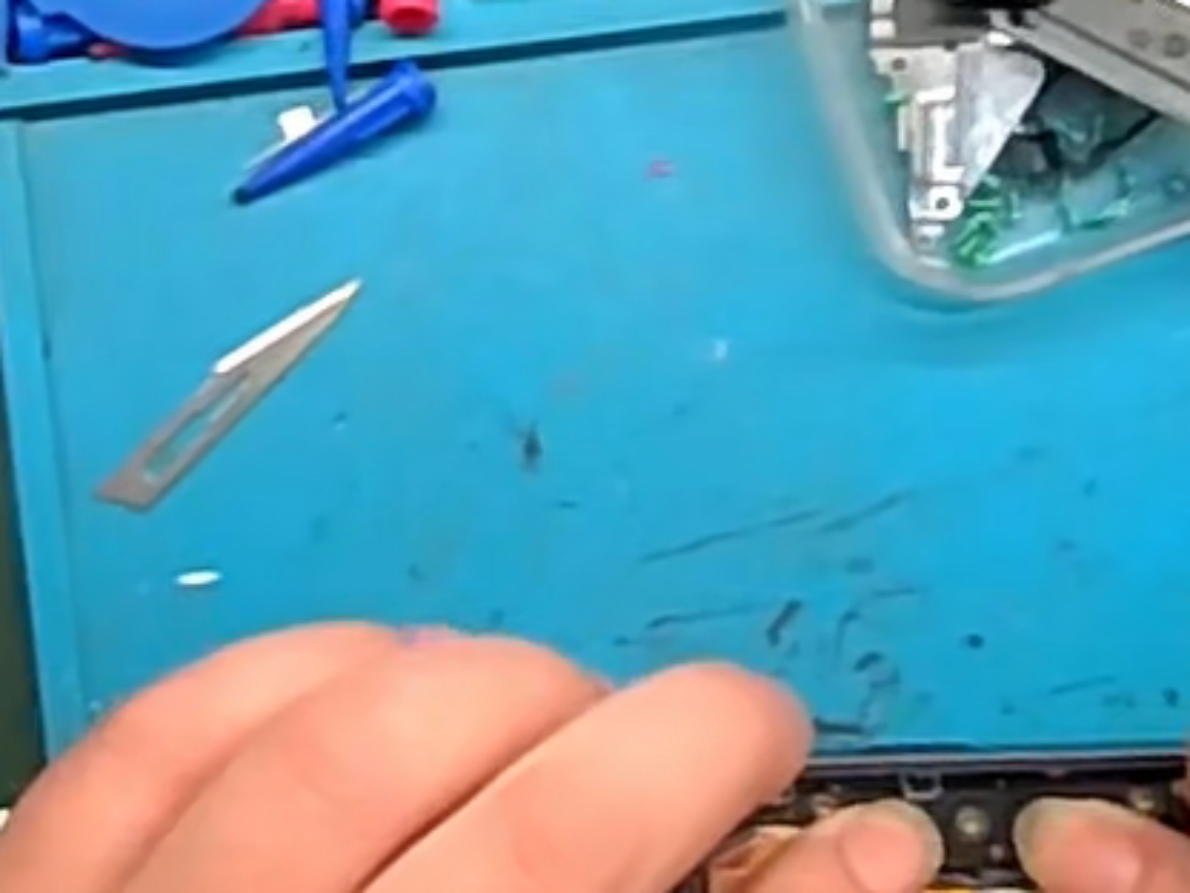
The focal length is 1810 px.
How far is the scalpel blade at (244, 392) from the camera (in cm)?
22.4
